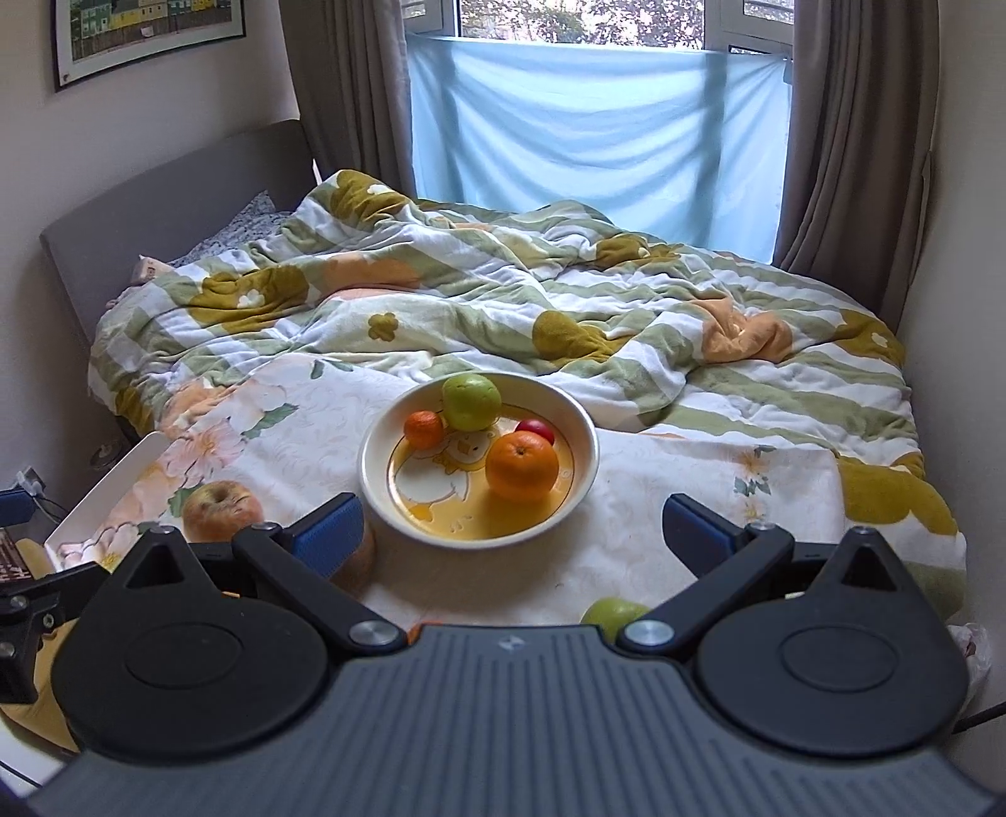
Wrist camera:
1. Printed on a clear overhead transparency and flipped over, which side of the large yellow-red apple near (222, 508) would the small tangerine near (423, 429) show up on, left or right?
left
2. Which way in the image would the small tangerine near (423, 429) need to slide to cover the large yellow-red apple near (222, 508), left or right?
left
